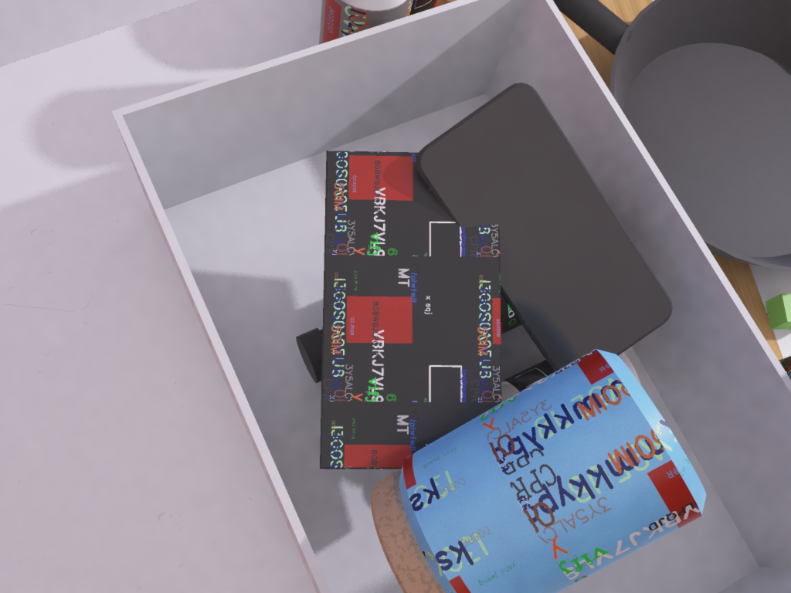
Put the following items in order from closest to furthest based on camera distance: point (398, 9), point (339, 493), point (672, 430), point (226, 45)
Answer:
1. point (398, 9)
2. point (339, 493)
3. point (672, 430)
4. point (226, 45)

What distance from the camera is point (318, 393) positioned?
1.540ft

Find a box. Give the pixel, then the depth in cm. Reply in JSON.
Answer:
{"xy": [402, 314], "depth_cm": 38.0}

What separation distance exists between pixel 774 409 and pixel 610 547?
16.5 centimetres

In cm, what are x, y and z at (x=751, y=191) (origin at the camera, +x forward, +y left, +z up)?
(56.2, -26.8, 7.9)

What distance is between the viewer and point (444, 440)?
329mm

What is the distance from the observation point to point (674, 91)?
1.909 feet

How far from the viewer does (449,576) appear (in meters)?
0.296

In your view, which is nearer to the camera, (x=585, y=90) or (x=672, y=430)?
(x=585, y=90)

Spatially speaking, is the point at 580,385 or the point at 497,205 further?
the point at 497,205

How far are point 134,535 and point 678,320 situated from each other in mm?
344

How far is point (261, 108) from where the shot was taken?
1.434ft

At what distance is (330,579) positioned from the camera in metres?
0.436

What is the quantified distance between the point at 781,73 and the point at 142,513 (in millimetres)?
576

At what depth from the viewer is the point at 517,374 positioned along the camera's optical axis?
1.492 feet

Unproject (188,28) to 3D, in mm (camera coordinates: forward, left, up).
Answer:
(544, 151, 196)

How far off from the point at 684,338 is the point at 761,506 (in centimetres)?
11.0

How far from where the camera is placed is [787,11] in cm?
58.4
